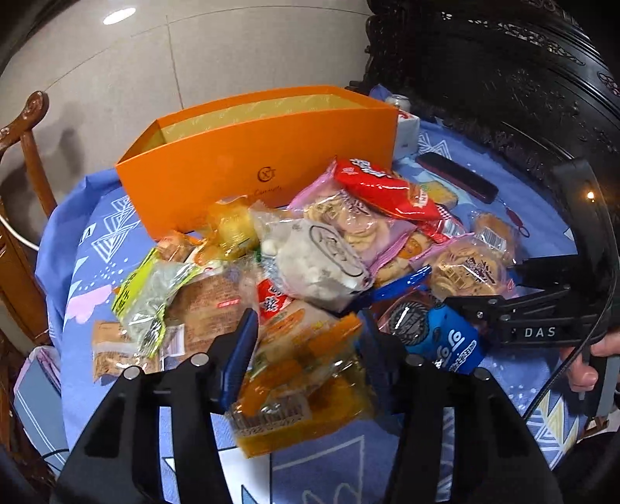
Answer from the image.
1. In this picture, how far from the camera is the open orange box at (264, 155)? A rough figure will do.
9 inches.
2. In this picture, how far from the camera is the point at (395, 90)? A rough figure will do.
20 inches.
3. In this picture, how far from the camera is the point at (433, 96)? A rough figure will do.
17 inches.
4. In this picture, how far from the camera is the point at (310, 369)? A rough figure will do.
3 inches.
